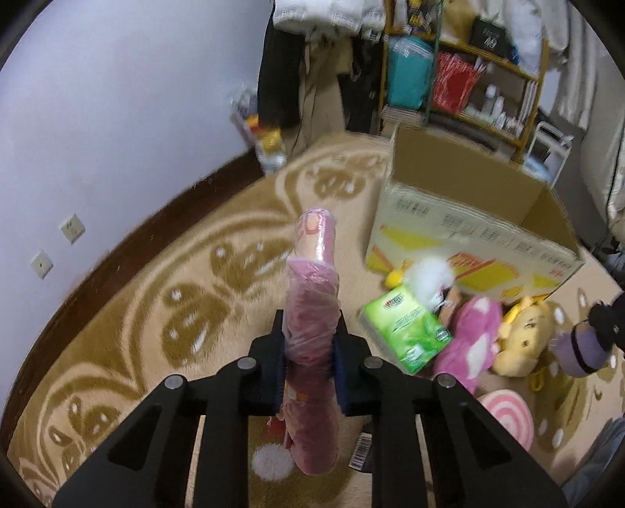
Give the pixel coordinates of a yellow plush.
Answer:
(524, 336)

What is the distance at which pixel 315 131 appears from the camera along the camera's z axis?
3.385 feet

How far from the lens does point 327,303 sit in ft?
0.308

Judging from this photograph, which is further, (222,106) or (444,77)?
(222,106)

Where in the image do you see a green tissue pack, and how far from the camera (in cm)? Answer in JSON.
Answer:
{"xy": [406, 332], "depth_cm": 18.2}

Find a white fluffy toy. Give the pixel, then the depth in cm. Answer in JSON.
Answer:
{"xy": [430, 278], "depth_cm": 19.7}

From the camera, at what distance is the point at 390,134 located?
0.970 metres

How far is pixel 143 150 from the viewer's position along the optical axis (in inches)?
28.49

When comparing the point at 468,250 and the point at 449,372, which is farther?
the point at 468,250

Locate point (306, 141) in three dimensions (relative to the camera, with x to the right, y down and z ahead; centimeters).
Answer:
(-1.1, -54.2, 106.6)

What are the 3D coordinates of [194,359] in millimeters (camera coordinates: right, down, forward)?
(-108, 98, 194)

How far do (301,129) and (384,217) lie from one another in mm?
988

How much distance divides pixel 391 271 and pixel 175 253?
27.5 cm

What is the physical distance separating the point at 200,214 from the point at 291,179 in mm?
842

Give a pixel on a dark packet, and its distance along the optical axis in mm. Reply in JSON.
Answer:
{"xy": [361, 453], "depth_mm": 126}

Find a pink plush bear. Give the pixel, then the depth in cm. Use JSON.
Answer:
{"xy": [469, 340], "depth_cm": 16.1}

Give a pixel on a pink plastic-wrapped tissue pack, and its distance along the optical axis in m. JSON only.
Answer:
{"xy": [313, 297], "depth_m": 0.093}

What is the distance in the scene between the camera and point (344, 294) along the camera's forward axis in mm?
241

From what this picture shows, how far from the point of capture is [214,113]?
0.896 meters

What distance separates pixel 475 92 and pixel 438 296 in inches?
44.32

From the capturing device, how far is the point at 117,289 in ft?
2.525

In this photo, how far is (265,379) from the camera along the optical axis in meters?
0.069

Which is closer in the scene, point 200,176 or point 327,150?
point 327,150
